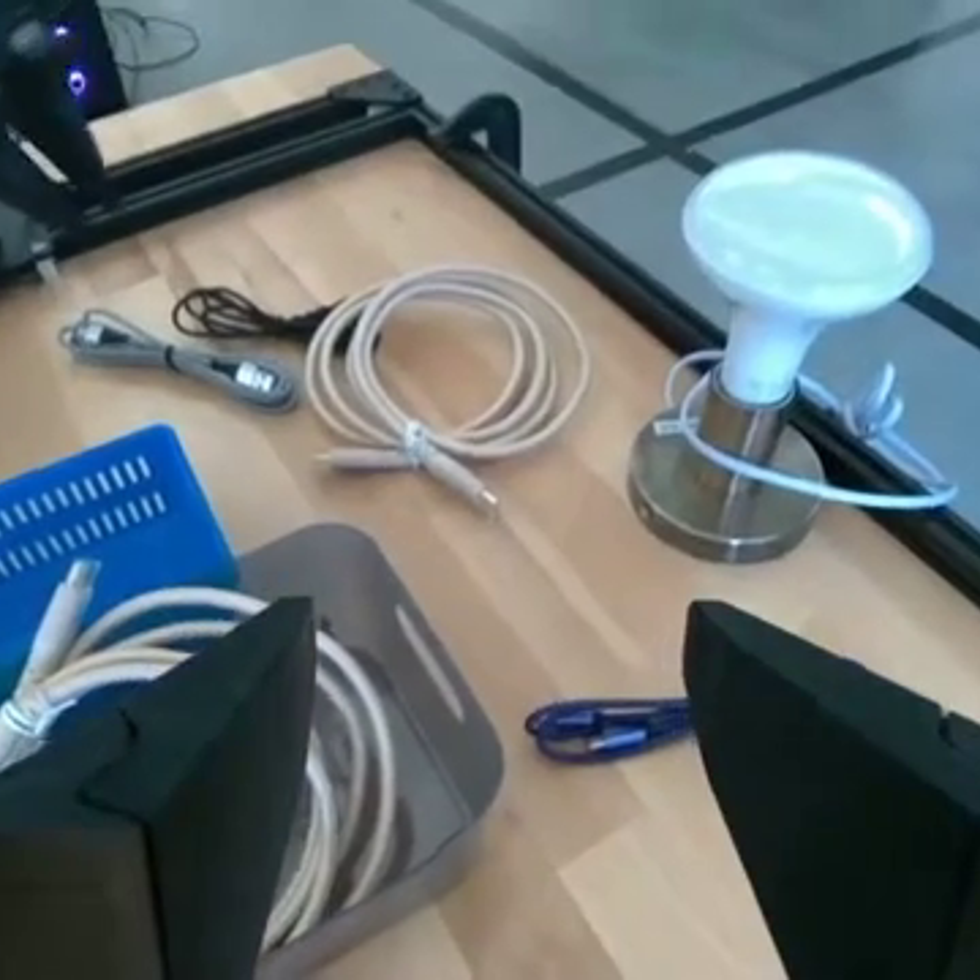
> Does the TCP fall short of the white lamp at pixel (785, 328) after 630 mm along its heading?
No
> For alignment with the white lamp at pixel (785, 328), would you move the gripper left or right?
Right
